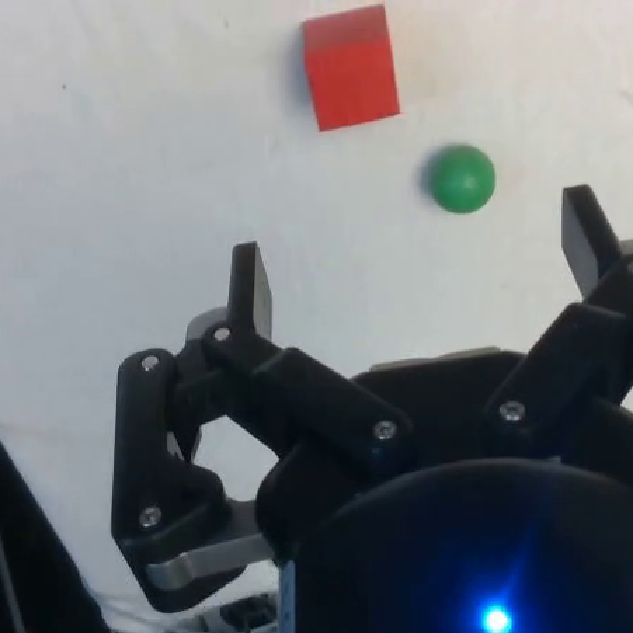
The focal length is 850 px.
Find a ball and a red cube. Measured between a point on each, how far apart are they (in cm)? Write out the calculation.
Ball: pixel (463, 180), depth ≈ 54.9 cm
Red cube: pixel (350, 66), depth ≈ 48.4 cm
Gap across the image ≈ 9.2 cm
Depth gap = 54.9 - 48.4 = 6.5 cm
Distance = √(gap across the image² + depth gap²) = √(9.2² + 6.5²) = 11.3 cm
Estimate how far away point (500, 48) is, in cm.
52.8
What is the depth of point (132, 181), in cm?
59.2
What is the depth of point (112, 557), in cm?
89.3
